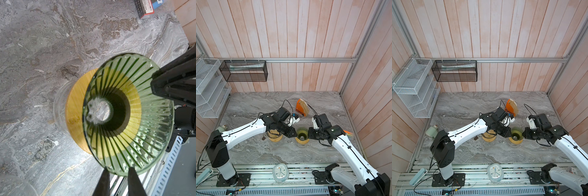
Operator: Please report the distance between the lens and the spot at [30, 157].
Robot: 21.1 centimetres
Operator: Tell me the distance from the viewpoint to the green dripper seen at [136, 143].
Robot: 12.7 centimetres
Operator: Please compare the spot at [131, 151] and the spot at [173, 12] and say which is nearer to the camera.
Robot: the spot at [131, 151]
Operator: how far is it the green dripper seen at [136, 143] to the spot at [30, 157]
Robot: 17.4 centimetres
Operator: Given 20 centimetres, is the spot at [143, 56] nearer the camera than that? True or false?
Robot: true
